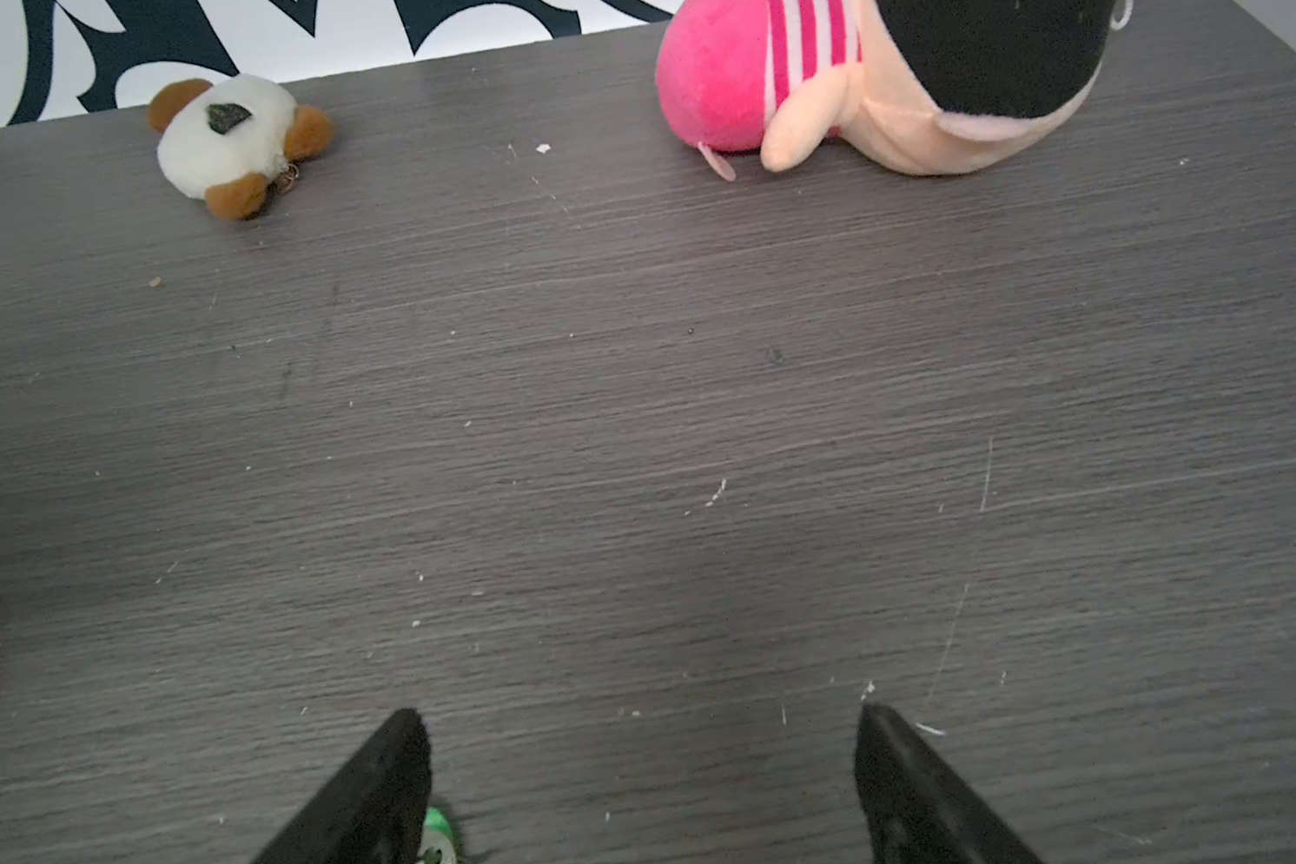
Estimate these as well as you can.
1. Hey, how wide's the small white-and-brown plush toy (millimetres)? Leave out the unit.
93
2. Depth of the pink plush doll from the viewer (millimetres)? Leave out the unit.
228
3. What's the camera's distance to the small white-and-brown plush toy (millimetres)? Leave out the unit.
304
